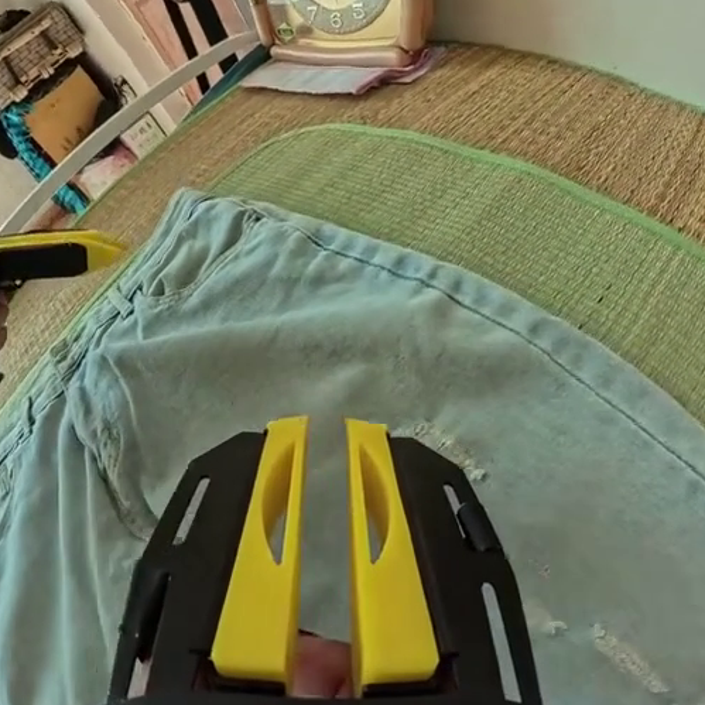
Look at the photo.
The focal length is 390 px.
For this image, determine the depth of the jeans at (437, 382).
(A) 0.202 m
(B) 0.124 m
(A) 0.202 m
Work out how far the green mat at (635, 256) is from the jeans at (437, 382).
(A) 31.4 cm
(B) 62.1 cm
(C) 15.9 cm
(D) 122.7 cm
(C) 15.9 cm
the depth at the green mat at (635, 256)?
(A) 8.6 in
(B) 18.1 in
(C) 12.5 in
(A) 8.6 in
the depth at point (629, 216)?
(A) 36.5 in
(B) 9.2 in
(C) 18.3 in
(B) 9.2 in
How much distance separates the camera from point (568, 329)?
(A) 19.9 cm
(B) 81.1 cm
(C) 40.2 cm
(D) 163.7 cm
(A) 19.9 cm
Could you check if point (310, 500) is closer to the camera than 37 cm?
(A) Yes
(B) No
(A) Yes
